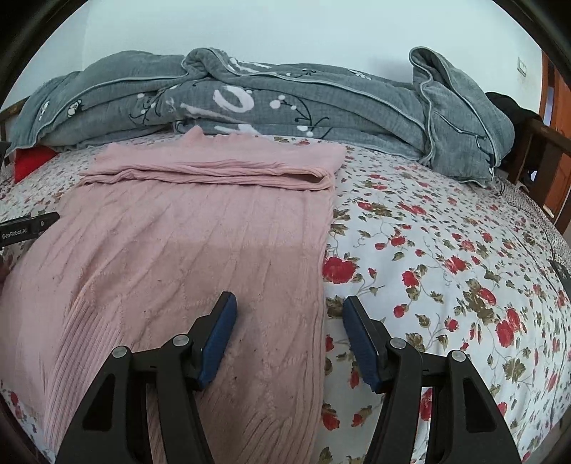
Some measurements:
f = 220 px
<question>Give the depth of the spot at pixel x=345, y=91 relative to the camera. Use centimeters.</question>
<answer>The camera is 37.1 cm from the spot at pixel x=345, y=91.</answer>
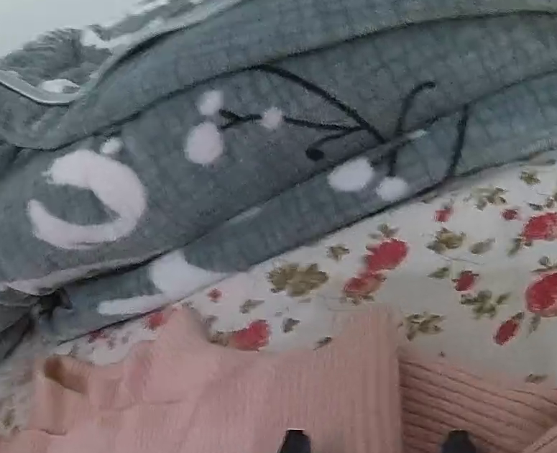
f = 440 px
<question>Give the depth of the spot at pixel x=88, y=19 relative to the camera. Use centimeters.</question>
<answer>The camera is 53.7 cm from the spot at pixel x=88, y=19.</answer>
